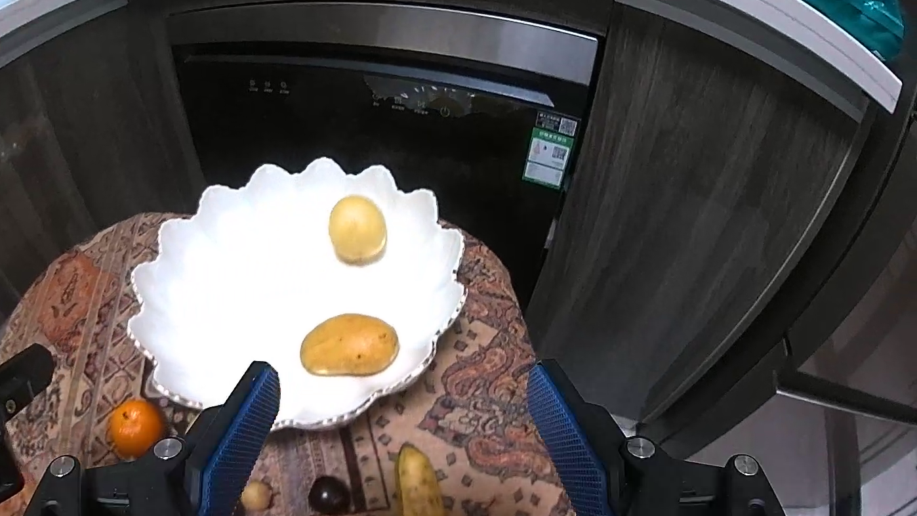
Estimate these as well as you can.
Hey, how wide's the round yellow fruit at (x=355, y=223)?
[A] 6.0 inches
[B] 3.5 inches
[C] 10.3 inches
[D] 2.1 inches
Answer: D
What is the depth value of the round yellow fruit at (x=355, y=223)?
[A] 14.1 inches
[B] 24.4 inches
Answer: A
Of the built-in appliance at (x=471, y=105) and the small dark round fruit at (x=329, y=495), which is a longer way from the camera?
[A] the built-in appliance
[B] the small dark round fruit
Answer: A
